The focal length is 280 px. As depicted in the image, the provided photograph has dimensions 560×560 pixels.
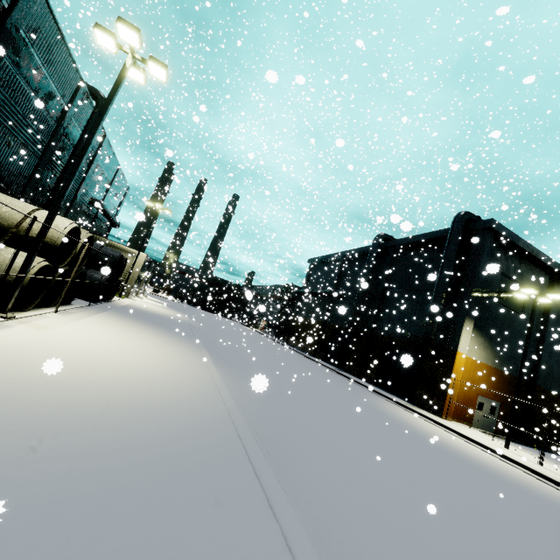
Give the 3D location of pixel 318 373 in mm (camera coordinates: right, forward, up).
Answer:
(3216, 23656, -7873)

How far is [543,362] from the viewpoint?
24.5 m

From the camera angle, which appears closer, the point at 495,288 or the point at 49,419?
the point at 49,419

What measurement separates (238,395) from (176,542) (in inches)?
267

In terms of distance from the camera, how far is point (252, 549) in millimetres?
3000

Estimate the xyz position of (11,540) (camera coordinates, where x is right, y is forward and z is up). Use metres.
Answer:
(-2.17, 2.27, -2.11)

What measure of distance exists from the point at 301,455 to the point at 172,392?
3371 mm

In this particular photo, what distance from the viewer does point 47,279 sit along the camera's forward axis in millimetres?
10906

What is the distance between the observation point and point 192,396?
22.8 ft

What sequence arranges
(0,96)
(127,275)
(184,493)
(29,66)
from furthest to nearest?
1. (127,275)
2. (29,66)
3. (0,96)
4. (184,493)

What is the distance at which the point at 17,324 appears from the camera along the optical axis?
27.6 feet

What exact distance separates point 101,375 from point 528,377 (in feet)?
105

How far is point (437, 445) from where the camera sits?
40.3 ft

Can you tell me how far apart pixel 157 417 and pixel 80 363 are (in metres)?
2.81

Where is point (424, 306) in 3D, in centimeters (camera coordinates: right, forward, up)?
(1322, 2556, -244)

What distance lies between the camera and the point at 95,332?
32.5 feet

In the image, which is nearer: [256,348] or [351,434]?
[351,434]

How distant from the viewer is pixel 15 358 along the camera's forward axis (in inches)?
221

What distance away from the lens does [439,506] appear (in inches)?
250

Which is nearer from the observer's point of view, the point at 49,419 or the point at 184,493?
the point at 184,493

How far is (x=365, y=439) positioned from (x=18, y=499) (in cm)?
928

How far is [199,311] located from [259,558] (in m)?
61.4

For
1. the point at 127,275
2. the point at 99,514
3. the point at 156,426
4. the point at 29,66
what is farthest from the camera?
the point at 127,275
